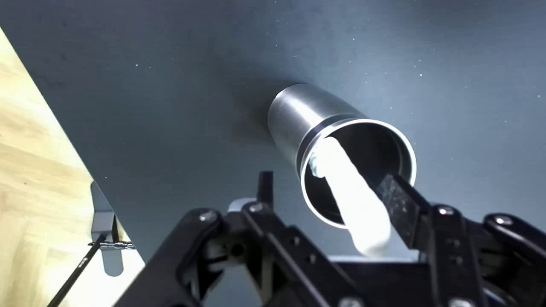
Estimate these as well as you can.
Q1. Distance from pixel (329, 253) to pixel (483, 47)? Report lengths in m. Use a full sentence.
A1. The distance from pixel (483, 47) to pixel (329, 253) is 0.381 m.

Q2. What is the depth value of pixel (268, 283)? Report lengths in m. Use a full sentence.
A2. Pixel (268, 283) lies at roughly 0.104 m from the camera.

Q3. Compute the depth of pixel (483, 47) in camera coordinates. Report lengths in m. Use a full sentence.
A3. Pixel (483, 47) lies at roughly 0.437 m from the camera.

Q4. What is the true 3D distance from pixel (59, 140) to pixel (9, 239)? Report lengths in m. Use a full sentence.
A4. From pixel (59, 140) to pixel (9, 239) it is 0.468 m.

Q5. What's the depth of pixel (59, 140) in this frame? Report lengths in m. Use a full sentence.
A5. Seen from the camera, pixel (59, 140) lies at a depth of 1.118 m.

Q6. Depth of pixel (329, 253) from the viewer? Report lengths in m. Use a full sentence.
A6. Pixel (329, 253) lies at roughly 0.522 m from the camera.

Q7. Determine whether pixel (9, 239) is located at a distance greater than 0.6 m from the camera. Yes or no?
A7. Yes

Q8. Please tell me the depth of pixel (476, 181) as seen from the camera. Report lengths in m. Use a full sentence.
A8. The distance between the lens and pixel (476, 181) is 0.504 m.

